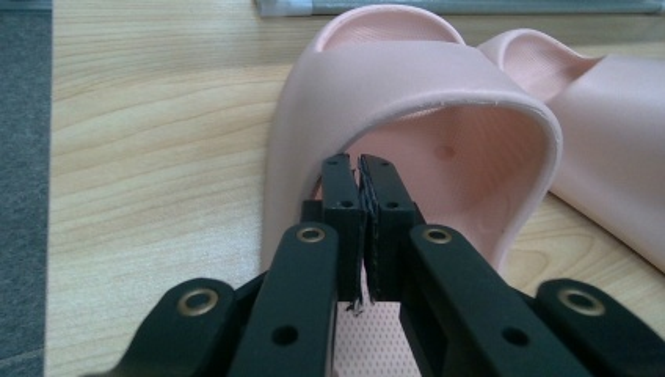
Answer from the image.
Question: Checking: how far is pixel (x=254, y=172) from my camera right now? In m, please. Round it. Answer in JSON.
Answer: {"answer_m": 0.17}

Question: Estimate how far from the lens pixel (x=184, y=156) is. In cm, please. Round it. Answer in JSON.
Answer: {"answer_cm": 16}

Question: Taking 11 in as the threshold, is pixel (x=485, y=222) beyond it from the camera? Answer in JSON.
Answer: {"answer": false}

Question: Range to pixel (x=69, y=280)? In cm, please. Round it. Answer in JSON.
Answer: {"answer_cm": 13}

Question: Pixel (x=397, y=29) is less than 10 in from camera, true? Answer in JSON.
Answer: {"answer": true}

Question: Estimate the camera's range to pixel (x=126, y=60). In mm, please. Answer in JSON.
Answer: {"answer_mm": 179}

